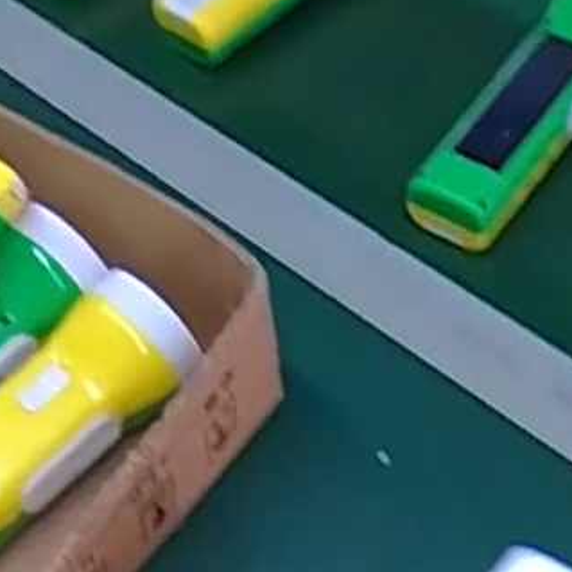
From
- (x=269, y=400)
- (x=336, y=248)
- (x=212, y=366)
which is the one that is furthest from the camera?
(x=336, y=248)

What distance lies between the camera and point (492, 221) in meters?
0.545

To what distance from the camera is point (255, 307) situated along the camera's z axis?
0.429 m

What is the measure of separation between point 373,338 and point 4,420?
15.0 cm

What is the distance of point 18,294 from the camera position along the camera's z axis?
467 millimetres

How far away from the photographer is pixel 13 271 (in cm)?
47.0

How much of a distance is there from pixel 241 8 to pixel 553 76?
17.1 cm

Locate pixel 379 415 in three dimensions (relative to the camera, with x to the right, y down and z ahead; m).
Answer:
(0.037, 0.052, 0.475)

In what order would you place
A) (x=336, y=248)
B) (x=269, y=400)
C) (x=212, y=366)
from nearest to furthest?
(x=212, y=366), (x=269, y=400), (x=336, y=248)

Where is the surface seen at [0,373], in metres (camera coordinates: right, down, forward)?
(-0.110, 0.034, 0.462)

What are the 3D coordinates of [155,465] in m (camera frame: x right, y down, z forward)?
(-0.044, 0.061, 0.402)

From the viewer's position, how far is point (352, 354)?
48.3 centimetres

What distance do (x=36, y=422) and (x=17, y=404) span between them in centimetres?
1.2

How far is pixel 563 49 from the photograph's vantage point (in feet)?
1.926

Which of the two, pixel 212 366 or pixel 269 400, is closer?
pixel 212 366

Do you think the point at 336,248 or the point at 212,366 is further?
the point at 336,248

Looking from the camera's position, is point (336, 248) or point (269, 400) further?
point (336, 248)

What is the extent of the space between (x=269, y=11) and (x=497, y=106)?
14.6 cm

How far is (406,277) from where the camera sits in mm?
520

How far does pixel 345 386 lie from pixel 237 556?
0.080 m

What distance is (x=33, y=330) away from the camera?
470 mm

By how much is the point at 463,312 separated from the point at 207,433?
13.5 cm

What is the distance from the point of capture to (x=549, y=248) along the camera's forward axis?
56.1 cm
